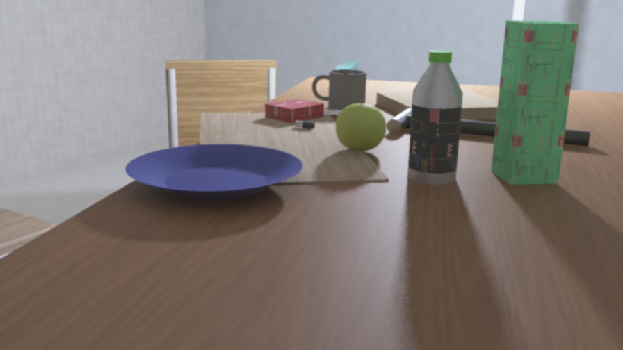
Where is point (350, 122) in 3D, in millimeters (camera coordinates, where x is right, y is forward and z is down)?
(58, 979, -79)

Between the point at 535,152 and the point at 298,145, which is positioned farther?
the point at 298,145

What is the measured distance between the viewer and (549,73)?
2.716 ft

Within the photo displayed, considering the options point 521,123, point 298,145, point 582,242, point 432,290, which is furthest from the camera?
point 298,145

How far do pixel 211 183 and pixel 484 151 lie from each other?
0.46 m

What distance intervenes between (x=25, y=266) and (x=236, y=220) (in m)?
0.22

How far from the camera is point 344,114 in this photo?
0.99 meters

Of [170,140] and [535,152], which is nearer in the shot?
[535,152]

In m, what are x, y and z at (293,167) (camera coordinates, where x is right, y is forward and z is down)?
(-0.024, 0.844, -0.009)

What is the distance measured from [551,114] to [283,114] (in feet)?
1.72

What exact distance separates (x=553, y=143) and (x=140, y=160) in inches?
21.25

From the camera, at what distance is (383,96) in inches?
55.07

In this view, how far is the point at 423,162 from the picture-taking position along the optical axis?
0.86 meters

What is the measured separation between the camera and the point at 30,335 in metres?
0.48

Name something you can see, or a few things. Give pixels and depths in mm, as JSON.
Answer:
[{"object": "plug", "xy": [305, 124], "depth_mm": 1162}, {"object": "bottle", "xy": [435, 123], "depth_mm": 839}, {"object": "mug", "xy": [343, 87], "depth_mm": 1333}, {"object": "box", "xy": [533, 101], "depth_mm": 836}]

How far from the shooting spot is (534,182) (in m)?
0.87

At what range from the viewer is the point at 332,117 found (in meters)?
1.28

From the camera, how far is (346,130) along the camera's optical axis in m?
0.98
